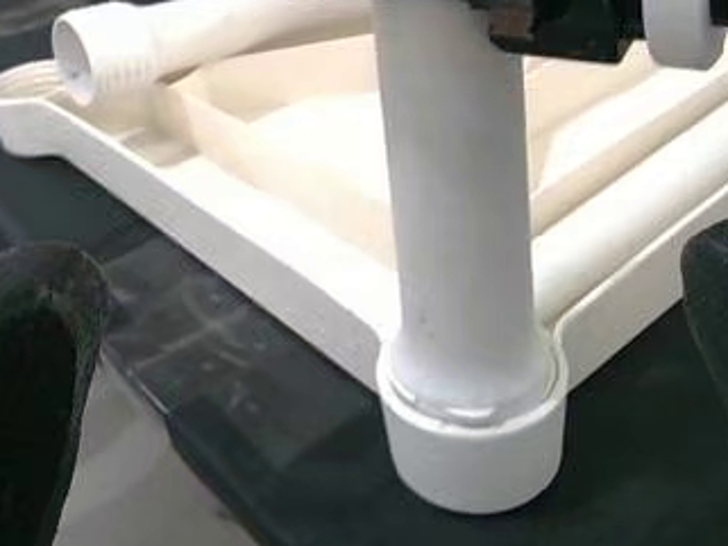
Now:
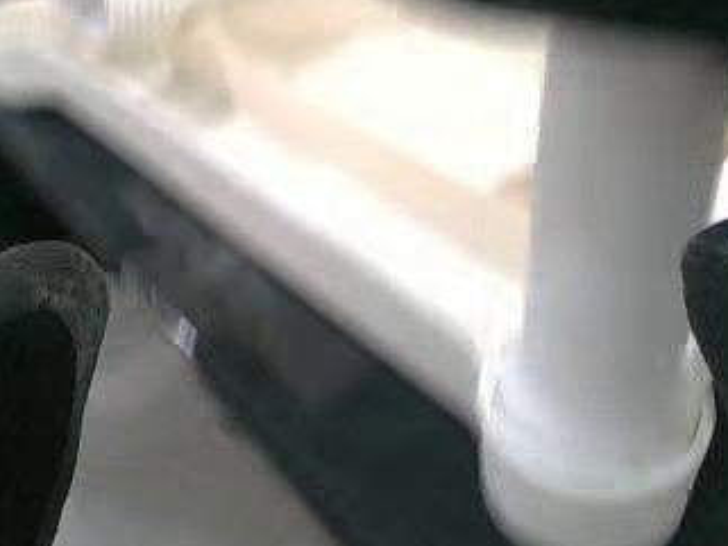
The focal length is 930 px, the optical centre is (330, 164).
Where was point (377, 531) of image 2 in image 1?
out of view
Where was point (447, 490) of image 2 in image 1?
[406, 533]
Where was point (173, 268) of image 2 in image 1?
[149, 337]
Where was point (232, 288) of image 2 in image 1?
[204, 354]
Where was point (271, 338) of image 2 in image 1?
[240, 399]
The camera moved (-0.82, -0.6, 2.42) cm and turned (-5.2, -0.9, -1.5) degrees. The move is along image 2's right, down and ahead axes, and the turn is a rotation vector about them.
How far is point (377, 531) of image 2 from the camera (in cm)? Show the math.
In image 1: out of view, so can't triangulate
Depth: about 24.3 cm
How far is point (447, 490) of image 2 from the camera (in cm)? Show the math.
In image 1: (406, 533)
Lens distortion: small
Corrected for the turn = (406, 533) rotated by (5.2, 0.9, 1.5) degrees = (410, 441)
Disparity in y = 441 - 490 = -49 px
Pixels from centre = 441 - 164 = 277 px
Depth = (focal length * move down - pixels from centre * move ahead) / disparity = (930 * (-0.6) - 277 * 2.42) / (-49) = (-558 - 670.34) / (-49) = -1228.34 / (-49) = 25.1 cm
